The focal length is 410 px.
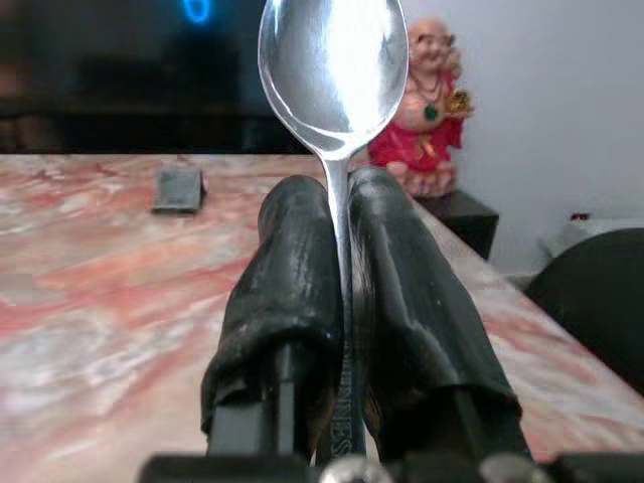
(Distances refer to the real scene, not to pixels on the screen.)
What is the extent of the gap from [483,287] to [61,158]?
2.491ft

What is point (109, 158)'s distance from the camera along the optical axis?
768 mm

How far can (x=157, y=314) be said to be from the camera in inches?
13.53

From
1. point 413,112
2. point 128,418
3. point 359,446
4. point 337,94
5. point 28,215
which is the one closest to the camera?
point 359,446

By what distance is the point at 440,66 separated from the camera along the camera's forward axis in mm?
1088

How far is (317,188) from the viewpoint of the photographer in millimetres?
90

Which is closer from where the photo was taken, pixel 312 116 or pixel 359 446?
pixel 359 446

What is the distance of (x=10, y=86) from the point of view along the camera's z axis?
856 mm

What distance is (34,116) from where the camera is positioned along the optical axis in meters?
0.886

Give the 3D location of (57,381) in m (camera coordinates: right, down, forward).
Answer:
(-0.178, 0.096, 0.272)

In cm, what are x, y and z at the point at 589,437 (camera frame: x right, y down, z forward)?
(17.3, 12.8, 26.1)

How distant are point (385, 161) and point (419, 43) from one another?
317 millimetres

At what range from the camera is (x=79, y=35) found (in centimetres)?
84.1

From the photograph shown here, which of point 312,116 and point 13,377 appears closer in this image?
point 312,116

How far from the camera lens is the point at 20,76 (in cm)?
85.3

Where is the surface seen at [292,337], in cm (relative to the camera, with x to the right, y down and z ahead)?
(-0.5, 1.8, 7.3)

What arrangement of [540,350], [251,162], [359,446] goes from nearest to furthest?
[359,446], [540,350], [251,162]

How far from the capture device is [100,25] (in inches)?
33.02

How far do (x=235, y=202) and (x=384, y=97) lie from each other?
1.656 ft

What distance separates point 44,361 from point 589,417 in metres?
0.382

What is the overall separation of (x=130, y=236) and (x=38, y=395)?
23.9cm

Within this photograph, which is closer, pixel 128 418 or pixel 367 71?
pixel 367 71
